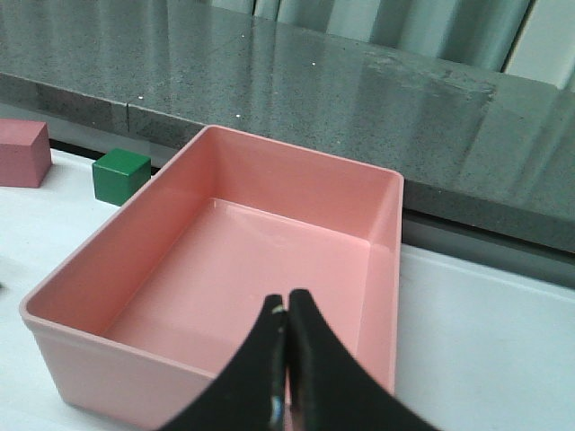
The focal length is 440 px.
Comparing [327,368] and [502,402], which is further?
[502,402]

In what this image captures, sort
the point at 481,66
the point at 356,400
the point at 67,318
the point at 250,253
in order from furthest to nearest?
the point at 481,66 → the point at 250,253 → the point at 67,318 → the point at 356,400

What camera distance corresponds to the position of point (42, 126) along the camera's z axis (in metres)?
0.55

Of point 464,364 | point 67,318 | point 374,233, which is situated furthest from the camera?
point 374,233

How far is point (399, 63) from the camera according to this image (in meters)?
0.94

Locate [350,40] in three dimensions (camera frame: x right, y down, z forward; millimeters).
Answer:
(154, -383, 1036)

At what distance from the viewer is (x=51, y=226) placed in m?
0.49

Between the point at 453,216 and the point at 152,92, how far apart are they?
0.41m

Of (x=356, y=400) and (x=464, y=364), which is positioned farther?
(x=464, y=364)

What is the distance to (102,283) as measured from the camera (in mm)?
362

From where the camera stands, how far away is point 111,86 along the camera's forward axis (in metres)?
0.59

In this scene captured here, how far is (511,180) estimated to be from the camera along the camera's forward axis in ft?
1.82

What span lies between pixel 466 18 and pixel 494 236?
2.205 ft

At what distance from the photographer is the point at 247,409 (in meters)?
0.07

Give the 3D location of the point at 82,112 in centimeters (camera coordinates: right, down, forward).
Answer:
(-25.8, -11.8, 56.9)

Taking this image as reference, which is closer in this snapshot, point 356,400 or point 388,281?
point 356,400

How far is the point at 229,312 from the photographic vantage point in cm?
42.2

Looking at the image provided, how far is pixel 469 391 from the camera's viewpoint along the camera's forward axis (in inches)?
15.75

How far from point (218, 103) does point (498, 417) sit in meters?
0.47

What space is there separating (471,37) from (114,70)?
0.80 meters

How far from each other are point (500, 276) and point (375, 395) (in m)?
0.54

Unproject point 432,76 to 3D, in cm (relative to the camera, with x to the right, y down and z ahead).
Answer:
(29.9, -25.9, 89.9)

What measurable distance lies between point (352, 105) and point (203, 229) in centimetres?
32.0
